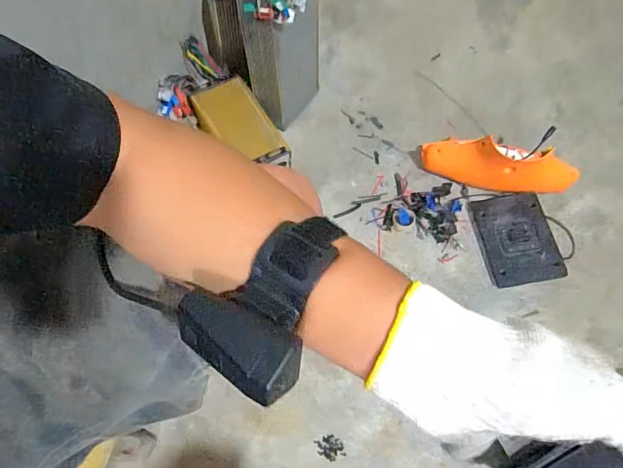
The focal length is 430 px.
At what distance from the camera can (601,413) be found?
183 mm

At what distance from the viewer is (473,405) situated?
0.659ft

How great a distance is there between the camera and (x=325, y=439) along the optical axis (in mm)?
686

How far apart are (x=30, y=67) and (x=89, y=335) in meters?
0.186

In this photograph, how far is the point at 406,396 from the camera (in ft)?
0.722

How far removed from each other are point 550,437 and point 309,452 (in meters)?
0.558

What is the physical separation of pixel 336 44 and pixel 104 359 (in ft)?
2.987

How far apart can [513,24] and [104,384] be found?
1.208 meters

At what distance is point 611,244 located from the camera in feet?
2.836

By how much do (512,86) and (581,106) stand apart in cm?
15.4

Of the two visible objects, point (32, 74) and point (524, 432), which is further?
point (32, 74)

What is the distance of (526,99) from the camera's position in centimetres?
98.1

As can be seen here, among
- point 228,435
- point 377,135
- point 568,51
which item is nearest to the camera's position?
point 228,435

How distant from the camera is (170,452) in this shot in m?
0.670

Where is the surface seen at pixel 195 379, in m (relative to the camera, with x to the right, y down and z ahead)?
(-0.102, 0.127, 0.378)

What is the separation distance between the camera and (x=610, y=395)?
0.601ft

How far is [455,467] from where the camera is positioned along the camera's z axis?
67.4 cm

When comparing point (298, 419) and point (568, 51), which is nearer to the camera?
point (298, 419)

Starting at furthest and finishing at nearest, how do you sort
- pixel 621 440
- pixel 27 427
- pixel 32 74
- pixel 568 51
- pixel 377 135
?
1. pixel 568 51
2. pixel 377 135
3. pixel 27 427
4. pixel 32 74
5. pixel 621 440

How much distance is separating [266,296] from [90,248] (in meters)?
0.136

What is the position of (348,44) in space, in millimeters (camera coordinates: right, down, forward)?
(86, -446, 1013)

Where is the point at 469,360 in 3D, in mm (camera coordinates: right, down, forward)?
(75, 60, 205)

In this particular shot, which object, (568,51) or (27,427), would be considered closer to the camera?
(27,427)
